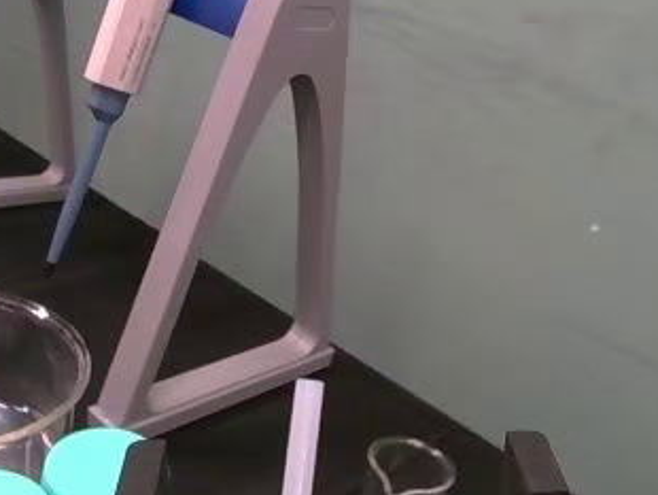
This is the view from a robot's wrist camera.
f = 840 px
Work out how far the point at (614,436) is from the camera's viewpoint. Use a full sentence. The z-distance from the camera to the point at (614,436) is 733 mm.
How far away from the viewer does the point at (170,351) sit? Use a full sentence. The camera depth at the point at (170,351) is 512 mm.
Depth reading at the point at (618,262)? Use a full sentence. As far as I can tell, the point at (618,262) is 701 mm from the camera.
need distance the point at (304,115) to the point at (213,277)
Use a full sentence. distance from the point at (304,115) to the point at (213,277) is roughly 207 mm
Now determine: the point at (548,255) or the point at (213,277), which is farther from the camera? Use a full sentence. As for the point at (548,255) and the point at (213,277), the farther away is the point at (548,255).
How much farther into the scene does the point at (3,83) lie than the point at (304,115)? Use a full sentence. Taking the point at (304,115) as the reference, the point at (3,83) is farther away by 873 mm.
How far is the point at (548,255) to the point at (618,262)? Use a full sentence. Going straight from the point at (548,255) to the point at (618,262) covers 61 mm.
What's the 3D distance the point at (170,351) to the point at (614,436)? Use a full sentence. A string stretched from the point at (170,351) to the point at (614,436) would measure 414 mm.
